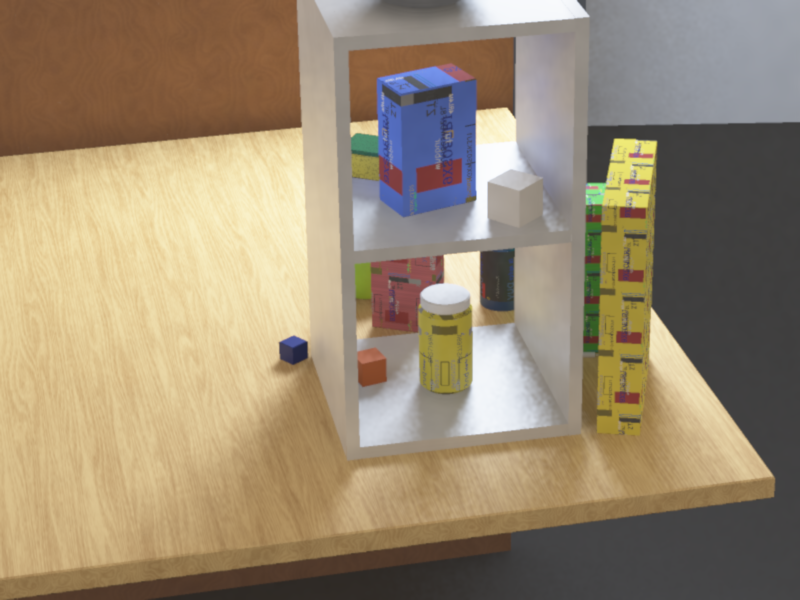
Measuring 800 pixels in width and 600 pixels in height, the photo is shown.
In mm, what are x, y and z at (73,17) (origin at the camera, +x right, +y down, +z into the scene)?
(-523, -452, 3571)

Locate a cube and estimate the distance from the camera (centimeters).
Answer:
(371, 367), 287.3 centimeters

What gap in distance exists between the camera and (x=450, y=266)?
3.240 metres

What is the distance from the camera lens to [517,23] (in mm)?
2539

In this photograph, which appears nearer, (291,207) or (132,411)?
(132,411)

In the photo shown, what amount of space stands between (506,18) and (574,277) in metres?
0.339

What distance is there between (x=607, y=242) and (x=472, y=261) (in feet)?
1.951

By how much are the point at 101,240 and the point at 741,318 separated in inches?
82.66

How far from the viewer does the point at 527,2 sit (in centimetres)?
260.2

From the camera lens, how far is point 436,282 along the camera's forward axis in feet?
9.877

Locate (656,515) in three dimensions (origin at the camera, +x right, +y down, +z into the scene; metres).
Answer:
(0.494, 0.415, 4.300)

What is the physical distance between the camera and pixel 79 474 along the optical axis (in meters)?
2.727

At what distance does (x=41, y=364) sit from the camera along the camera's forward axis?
298.9 centimetres

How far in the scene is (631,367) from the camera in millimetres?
2746

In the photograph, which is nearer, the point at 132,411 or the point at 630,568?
the point at 132,411

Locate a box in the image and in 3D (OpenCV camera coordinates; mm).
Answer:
(427, 139), at (33, -193, 2680)

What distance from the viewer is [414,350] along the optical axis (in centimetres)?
297.0

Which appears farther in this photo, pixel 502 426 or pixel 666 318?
pixel 666 318

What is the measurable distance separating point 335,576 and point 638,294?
61.94 inches
